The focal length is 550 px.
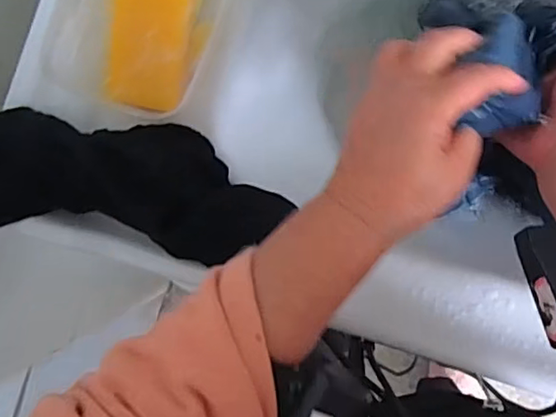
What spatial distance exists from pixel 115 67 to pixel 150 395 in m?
0.254

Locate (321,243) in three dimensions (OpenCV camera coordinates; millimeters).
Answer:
(25, 17, 305)

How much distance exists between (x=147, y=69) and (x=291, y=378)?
0.811 ft

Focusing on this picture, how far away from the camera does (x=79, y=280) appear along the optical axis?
809 mm

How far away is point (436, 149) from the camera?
303 mm

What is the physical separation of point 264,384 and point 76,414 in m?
0.085

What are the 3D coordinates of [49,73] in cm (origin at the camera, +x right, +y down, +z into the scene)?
(-18.3, -11.3, 45.8)

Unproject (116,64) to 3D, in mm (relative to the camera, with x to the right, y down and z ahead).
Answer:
(-122, -113, 426)

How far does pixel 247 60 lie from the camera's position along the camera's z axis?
1.556ft

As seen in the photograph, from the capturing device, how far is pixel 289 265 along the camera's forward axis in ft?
0.997

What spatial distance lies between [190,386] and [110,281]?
2.008 feet

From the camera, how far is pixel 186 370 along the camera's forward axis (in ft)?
0.916

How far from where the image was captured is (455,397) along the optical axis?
0.398 meters

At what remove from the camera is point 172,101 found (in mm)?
428

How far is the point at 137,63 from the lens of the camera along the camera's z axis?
0.417 m

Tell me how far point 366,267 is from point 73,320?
628mm

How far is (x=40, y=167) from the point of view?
1.447 feet
